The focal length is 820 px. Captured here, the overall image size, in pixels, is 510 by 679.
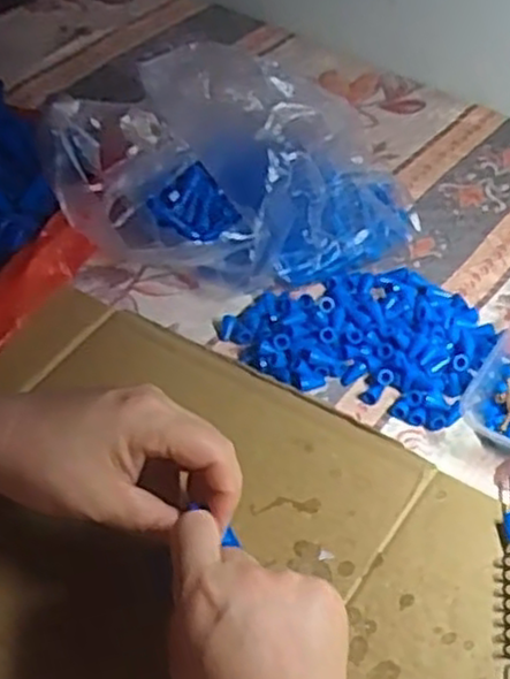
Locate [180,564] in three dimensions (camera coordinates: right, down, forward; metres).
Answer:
(-0.032, 0.099, 0.357)

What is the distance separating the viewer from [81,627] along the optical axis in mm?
417

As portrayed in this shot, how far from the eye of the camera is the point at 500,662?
363 millimetres

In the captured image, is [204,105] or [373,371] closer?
[373,371]

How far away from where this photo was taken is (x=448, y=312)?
20.49 inches

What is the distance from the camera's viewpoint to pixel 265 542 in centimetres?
43.4

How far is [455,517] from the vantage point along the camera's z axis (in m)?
0.424

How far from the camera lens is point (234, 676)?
322 millimetres

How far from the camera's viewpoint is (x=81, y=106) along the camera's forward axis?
0.532 metres

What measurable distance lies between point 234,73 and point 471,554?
0.325m

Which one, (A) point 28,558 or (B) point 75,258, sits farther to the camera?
(B) point 75,258

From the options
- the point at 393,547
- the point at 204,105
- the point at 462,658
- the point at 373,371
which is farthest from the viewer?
the point at 204,105

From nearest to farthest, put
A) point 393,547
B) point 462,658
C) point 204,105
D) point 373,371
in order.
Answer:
point 462,658, point 393,547, point 373,371, point 204,105

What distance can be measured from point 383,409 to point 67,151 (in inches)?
9.61

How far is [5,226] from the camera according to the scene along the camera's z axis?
60.6 centimetres

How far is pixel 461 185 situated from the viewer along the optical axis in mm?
627

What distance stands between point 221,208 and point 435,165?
0.173 meters

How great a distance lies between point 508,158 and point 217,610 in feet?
1.506

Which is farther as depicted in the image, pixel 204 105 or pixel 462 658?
pixel 204 105

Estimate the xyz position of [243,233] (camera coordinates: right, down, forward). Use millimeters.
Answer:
(-4, -61, 504)

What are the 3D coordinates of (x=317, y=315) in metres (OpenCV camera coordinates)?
(0.040, -0.014, 0.516)

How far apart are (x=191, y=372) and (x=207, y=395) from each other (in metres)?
0.023

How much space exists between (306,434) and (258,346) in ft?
0.220
